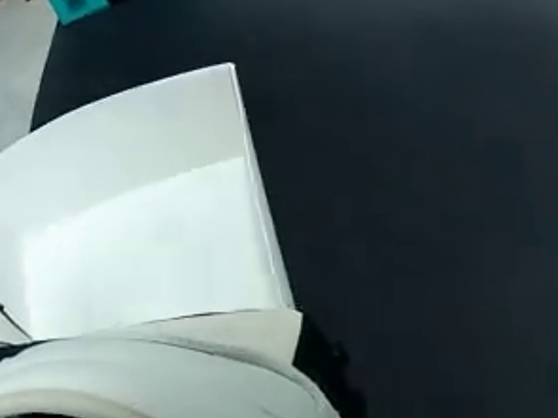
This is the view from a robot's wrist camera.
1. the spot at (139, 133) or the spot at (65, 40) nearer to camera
The spot at (139, 133).
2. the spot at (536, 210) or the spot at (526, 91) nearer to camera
The spot at (536, 210).
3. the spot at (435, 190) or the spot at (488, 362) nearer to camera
The spot at (488, 362).
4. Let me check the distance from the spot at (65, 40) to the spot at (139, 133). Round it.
41 centimetres.
